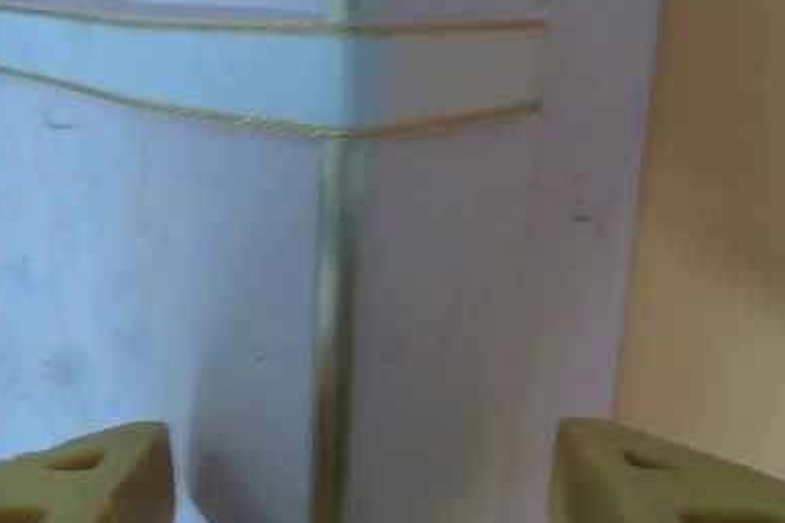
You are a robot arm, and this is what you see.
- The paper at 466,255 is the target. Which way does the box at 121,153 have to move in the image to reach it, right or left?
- Right
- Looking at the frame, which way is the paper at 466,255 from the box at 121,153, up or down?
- Down
